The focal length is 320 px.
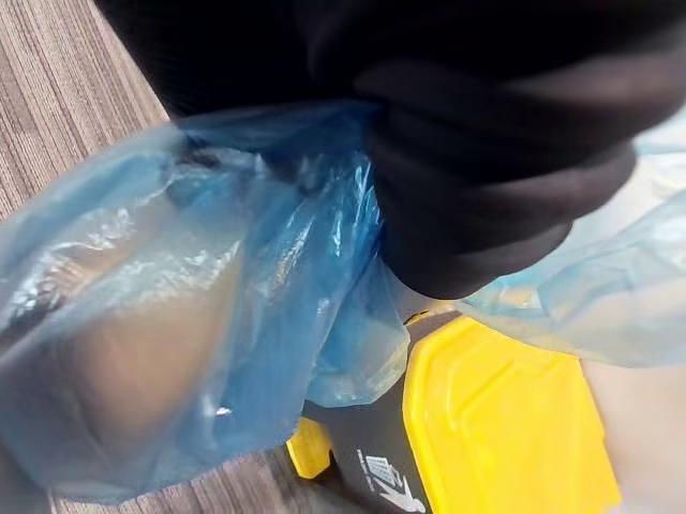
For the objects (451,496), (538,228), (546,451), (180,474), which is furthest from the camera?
(546,451)

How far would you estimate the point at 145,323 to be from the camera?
0.227ft

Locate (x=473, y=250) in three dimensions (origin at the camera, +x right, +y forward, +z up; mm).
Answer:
(26, 68, 3)

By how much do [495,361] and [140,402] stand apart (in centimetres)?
35.5

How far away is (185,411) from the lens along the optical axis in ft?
0.25

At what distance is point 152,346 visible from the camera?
2.77 inches

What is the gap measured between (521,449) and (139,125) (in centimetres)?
77.9

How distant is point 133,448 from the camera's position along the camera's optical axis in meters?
0.07

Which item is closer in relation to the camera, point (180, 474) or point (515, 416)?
point (180, 474)

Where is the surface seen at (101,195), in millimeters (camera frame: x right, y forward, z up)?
(-53, 69, 15)

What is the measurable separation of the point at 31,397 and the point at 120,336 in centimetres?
2.2

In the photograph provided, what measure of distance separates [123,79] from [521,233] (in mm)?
790

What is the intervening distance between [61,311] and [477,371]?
13.46 inches

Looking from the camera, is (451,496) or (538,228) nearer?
(538,228)

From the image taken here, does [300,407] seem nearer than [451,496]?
Yes

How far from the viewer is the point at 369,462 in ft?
1.38

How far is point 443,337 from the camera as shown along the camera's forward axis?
347mm

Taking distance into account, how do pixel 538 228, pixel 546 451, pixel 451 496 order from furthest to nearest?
pixel 546 451
pixel 451 496
pixel 538 228

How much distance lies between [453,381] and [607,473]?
346 mm

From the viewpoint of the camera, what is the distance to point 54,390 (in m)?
0.07

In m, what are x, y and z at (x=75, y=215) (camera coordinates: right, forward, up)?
(-0.057, 0.067, 0.010)

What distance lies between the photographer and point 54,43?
55.3 centimetres

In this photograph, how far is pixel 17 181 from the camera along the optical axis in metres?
0.49
